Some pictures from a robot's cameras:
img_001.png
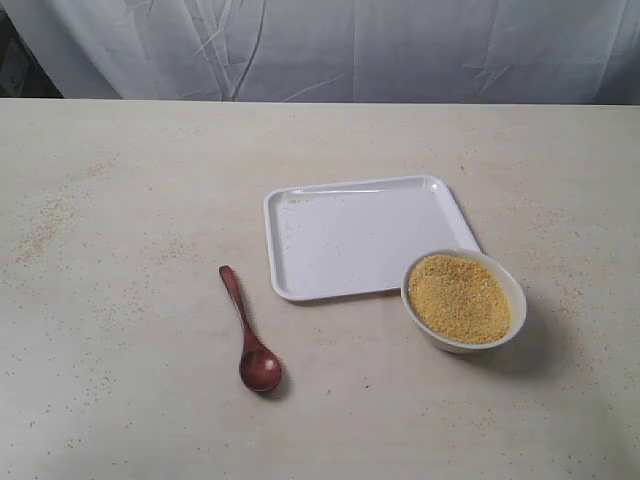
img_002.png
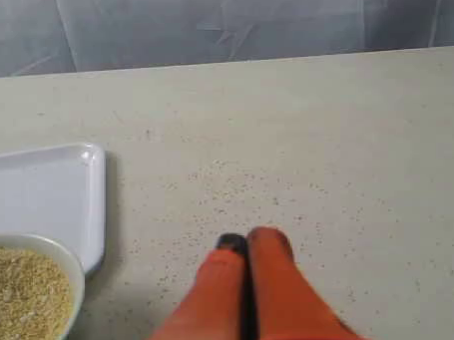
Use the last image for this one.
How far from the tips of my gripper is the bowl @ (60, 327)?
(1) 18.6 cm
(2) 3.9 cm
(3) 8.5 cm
(1) 18.6 cm
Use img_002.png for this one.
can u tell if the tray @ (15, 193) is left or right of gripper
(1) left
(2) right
(1) left
